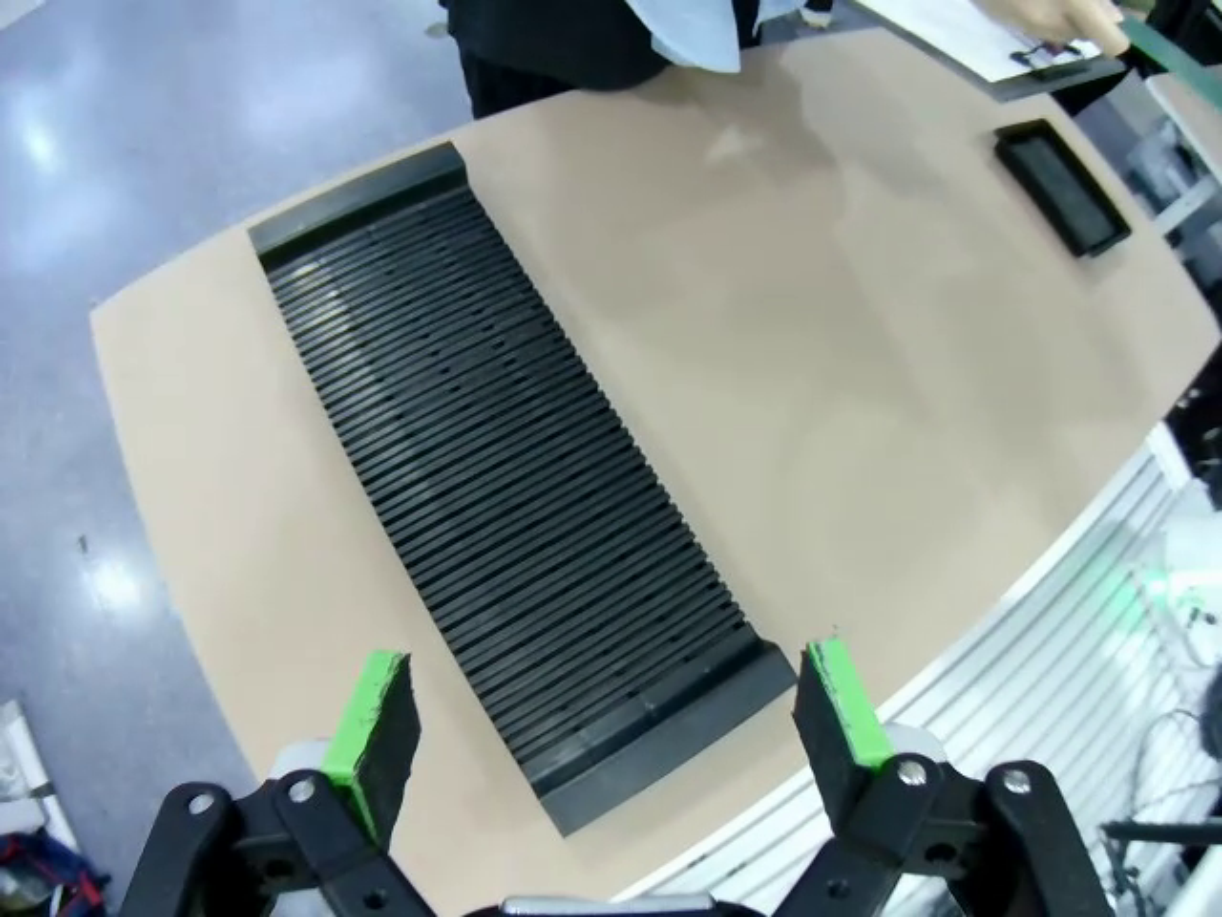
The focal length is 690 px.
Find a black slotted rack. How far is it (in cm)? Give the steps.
Position in the image: (608, 654)
Opposite edges: (393, 542), (610, 407)
Size in pixels = sqrt((610 - 393)^2 + (542 - 407)^2) = 256 px
True size ≈ 17.5 cm
Distance from the camera = focal length * true size / size in pixels = 690 * 17.5 / 256 = 47.2 cm
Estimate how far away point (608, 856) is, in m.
0.410
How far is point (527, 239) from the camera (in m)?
0.542
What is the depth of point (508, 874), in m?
0.397
